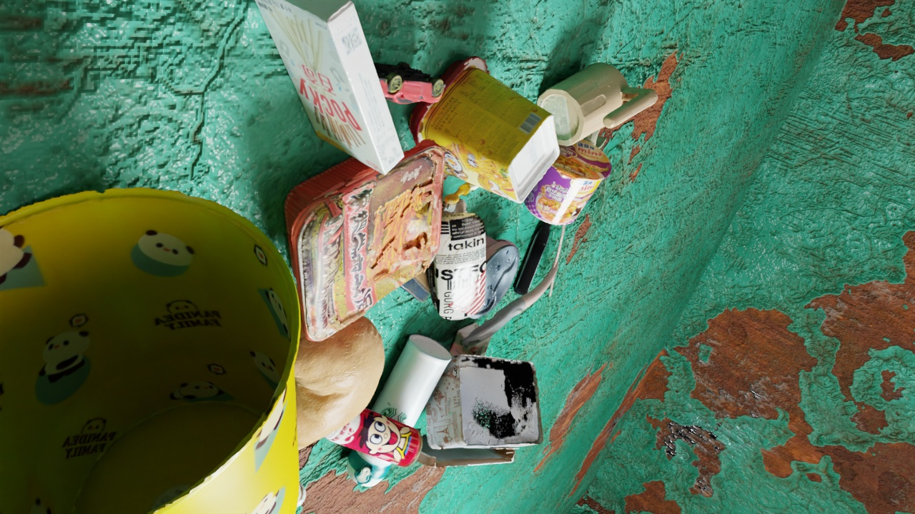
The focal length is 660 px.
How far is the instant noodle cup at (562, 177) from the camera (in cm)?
93.4
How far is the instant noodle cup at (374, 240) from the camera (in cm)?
63.4
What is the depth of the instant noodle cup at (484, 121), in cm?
68.7
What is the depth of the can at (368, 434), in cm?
84.7
